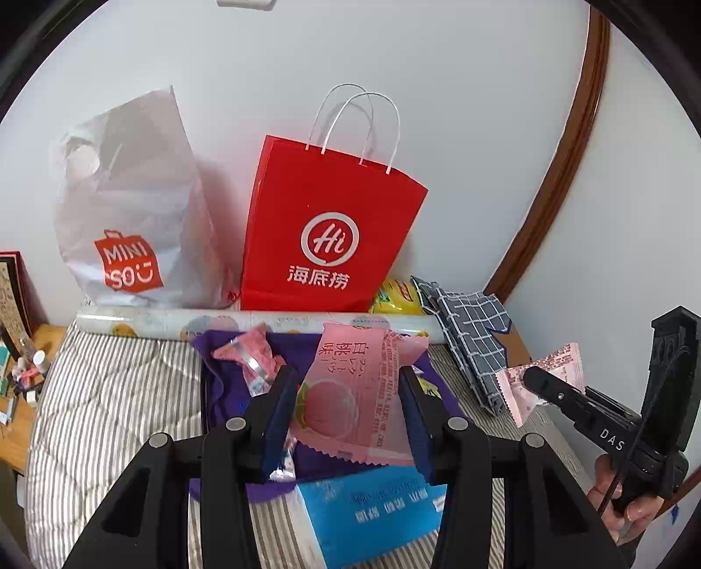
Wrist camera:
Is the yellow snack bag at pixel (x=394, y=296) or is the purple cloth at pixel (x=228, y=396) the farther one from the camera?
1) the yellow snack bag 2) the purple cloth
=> 1
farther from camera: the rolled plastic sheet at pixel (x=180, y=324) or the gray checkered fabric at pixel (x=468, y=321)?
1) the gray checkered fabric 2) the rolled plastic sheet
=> 1
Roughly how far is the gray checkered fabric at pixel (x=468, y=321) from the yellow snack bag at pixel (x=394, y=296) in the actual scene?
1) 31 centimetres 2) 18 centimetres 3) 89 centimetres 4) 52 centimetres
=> 2
